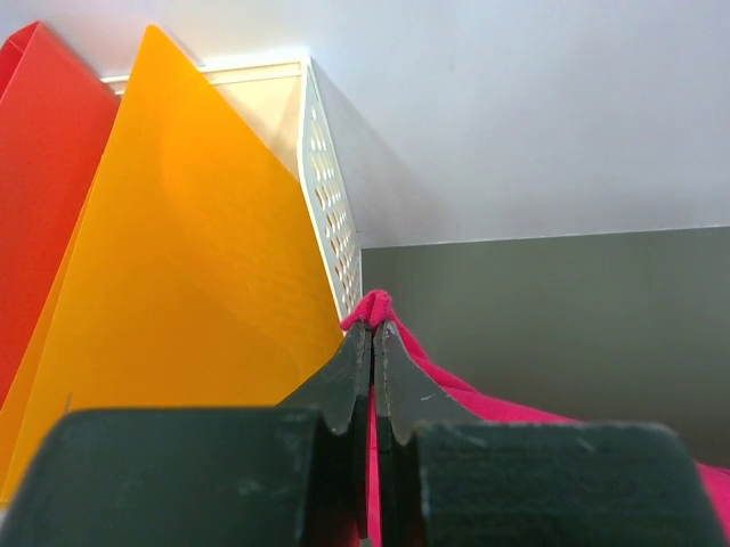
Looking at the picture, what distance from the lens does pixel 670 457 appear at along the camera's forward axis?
32 mm

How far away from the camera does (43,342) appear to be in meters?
0.18

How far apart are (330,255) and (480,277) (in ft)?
0.79

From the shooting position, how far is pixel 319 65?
0.28 metres

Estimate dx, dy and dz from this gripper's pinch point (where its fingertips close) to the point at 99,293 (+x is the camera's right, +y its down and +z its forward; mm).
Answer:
(-121, -11, 46)

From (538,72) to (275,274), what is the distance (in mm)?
232

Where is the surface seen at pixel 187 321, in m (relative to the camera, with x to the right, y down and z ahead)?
(-0.101, 0.026, 0.246)

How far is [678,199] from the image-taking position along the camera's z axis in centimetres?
43.6

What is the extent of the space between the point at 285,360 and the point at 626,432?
361 mm

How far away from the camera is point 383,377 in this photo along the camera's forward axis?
9.5cm

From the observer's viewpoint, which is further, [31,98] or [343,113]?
[343,113]

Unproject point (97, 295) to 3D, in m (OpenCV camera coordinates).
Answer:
(-0.120, 0.009, 0.194)

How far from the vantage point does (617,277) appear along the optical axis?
0.48 m

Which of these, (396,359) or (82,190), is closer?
(396,359)

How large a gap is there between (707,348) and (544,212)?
0.21 metres

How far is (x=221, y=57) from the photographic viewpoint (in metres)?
0.27

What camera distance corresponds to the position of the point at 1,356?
21.3 cm

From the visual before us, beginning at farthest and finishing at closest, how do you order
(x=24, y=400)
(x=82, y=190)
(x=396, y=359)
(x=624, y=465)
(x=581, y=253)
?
(x=581, y=253) > (x=82, y=190) > (x=24, y=400) > (x=396, y=359) > (x=624, y=465)

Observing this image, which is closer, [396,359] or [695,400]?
[396,359]

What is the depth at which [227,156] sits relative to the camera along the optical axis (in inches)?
11.39

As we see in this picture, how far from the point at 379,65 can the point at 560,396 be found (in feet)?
1.15

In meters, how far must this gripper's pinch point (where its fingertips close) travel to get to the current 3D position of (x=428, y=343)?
0.33

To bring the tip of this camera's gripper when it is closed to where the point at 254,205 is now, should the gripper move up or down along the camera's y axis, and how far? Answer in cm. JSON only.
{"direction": "up", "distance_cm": 6.8}

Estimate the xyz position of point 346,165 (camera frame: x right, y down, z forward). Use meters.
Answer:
(-0.021, -0.092, 0.378)

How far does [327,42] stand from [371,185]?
6.12 inches

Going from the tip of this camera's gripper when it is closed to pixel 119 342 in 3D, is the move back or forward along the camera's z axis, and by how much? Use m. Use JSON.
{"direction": "forward", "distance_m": 0.054}

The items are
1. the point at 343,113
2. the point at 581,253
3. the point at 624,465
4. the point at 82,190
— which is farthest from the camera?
the point at 581,253
